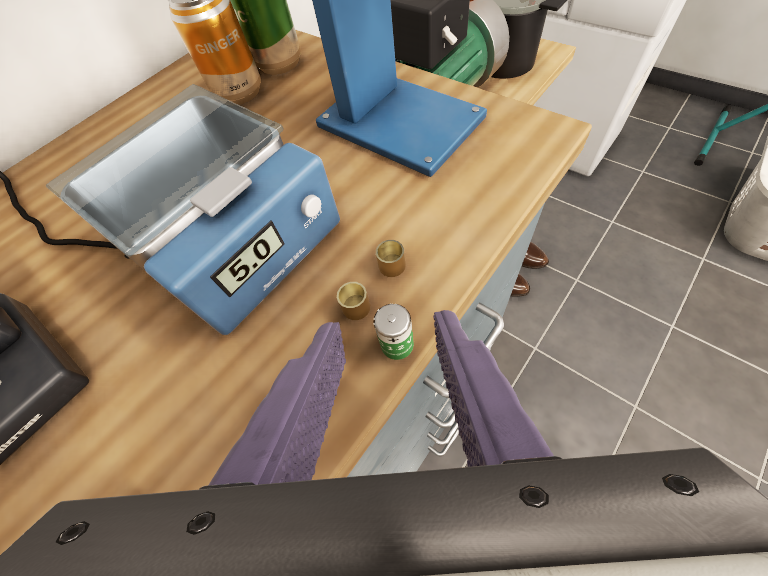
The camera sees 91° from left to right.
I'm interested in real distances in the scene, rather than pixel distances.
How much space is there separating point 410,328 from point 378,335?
2.2 cm

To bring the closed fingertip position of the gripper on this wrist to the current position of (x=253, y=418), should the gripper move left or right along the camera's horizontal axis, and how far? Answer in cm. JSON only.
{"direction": "left", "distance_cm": 4.4}

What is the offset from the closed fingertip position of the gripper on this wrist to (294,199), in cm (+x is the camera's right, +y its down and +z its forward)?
(-7.2, -9.6, 8.8)

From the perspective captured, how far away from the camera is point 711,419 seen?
1025mm

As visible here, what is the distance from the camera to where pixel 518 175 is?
1.213 feet

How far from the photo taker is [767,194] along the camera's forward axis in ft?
3.481

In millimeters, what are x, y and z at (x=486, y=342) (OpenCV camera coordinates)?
(115, 61, 424)

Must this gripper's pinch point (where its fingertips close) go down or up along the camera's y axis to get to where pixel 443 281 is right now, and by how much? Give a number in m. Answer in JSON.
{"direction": "up", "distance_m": 0.032}

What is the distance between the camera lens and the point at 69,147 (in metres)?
0.476

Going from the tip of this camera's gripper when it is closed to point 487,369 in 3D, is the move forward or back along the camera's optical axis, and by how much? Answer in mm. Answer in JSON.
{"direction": "back", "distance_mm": 74}

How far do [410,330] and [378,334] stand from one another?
22 millimetres

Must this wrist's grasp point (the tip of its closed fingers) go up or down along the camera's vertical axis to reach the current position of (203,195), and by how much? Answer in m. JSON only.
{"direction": "up", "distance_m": 0.093}

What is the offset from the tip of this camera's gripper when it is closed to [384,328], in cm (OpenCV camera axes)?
(-0.2, 0.0, 4.5)

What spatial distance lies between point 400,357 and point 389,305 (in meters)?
0.047

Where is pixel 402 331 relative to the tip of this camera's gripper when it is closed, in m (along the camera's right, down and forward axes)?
(0.010, 0.002, 0.043)

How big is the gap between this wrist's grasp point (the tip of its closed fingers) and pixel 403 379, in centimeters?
8.6

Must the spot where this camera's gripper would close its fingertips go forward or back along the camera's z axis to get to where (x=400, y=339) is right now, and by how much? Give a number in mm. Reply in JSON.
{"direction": "forward", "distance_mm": 48}

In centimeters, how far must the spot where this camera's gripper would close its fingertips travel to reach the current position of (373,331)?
9.7

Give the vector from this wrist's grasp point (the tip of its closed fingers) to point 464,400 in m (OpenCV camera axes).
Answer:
(0.022, 0.008, -0.091)

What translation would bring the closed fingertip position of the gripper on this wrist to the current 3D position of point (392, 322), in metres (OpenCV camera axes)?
(0.003, -0.004, 0.046)
